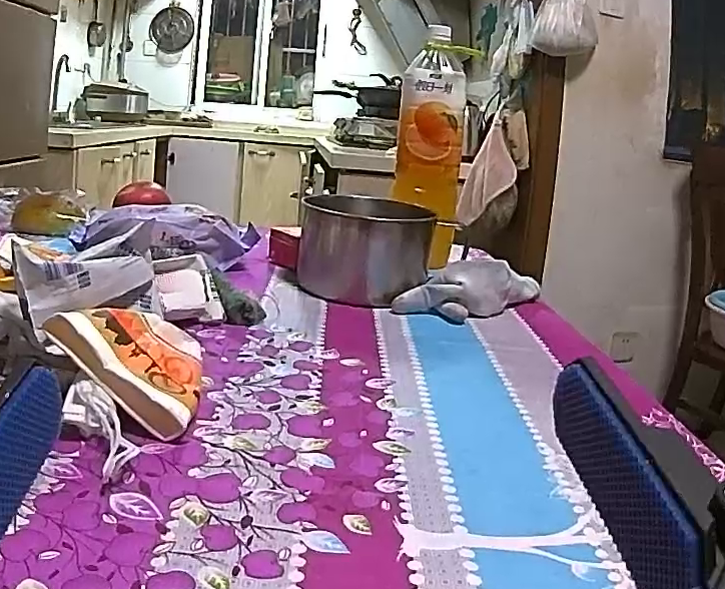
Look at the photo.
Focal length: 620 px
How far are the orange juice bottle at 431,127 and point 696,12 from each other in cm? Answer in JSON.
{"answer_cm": 153.1}
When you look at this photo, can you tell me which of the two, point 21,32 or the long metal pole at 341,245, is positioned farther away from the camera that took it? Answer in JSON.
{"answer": null}
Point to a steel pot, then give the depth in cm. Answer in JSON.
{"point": [366, 244], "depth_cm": 61.4}
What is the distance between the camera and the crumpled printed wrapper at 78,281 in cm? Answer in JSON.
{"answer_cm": 37.3}
